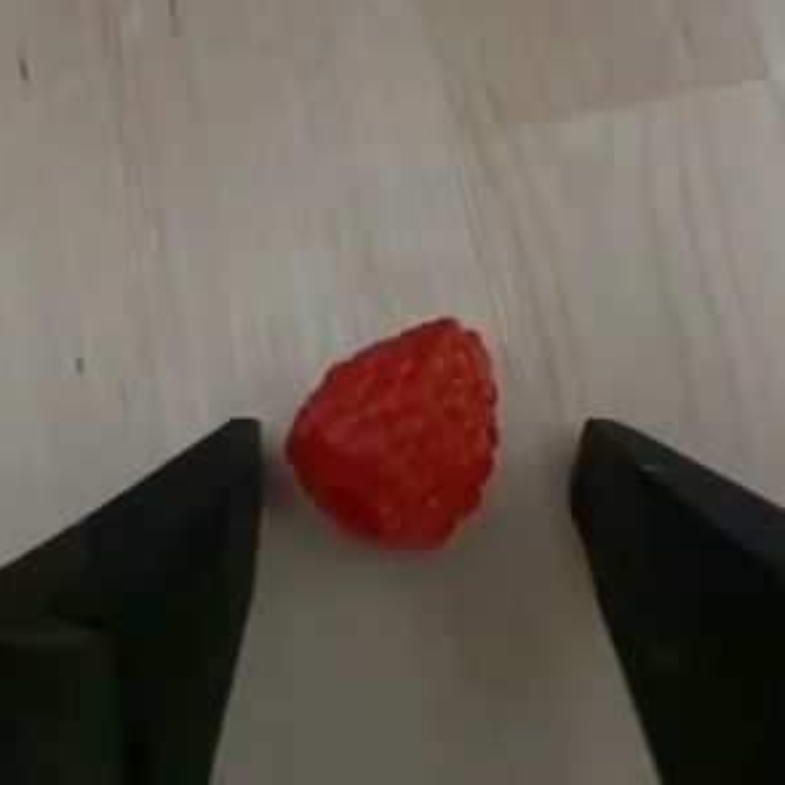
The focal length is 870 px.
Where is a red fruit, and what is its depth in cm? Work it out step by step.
Position in the image: (393, 436)
Opposite edges: (312, 496), (495, 396)
Apparent size = √((495 - 312)² + (496 - 396)²) = 209 px
True size ≈ 2.4 cm
Depth = focal length × true size / apparent size = 870 × 2.4 / 209 = 10.0 cm
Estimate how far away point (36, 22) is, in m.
0.13
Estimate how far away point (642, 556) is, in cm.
8.7
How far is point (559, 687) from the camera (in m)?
0.10
